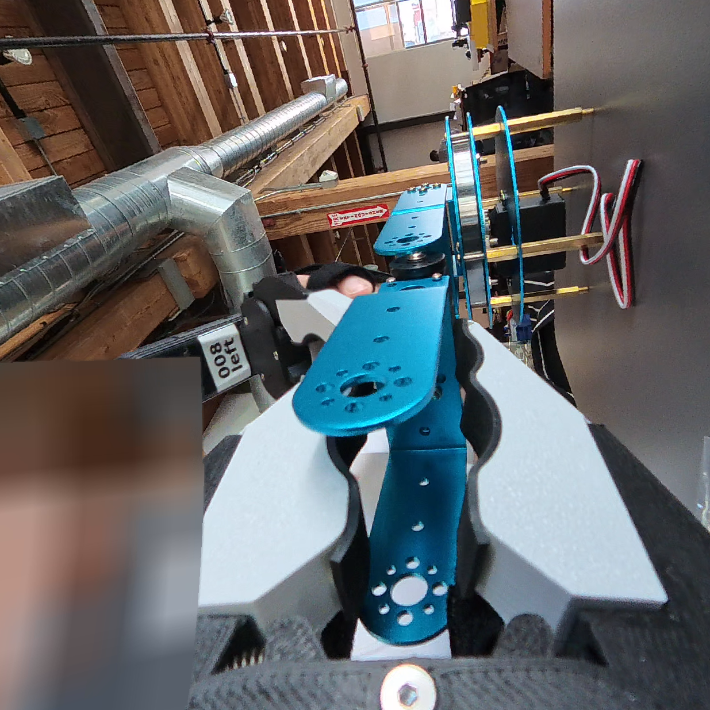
How long would a straight line from the point at (135, 10) to the point at (568, 372) be, in feet? A rough figure will do. Number only. -> 15
Would you say the point at (399, 568) sits under 0.2 feet away from the camera? -> no
Which has more distance from the camera: the blue perforated bracket at (421, 509) or the point at (646, 526)? -> blue perforated bracket at (421, 509)
I'd like the distance from the camera to the point at (116, 198). Use feet. A rough figure will do. Number only. -> 8
What's the depth of the point at (90, 305) in this frame, in feet? A rough figure will do. Number only. -> 8
Which sits in front relative to the camera, the point at (568, 372) or the point at (135, 10)? -> point at (568, 372)
What is the depth value of the point at (306, 211), in feet? A rough figure will do. Number only. -> 12
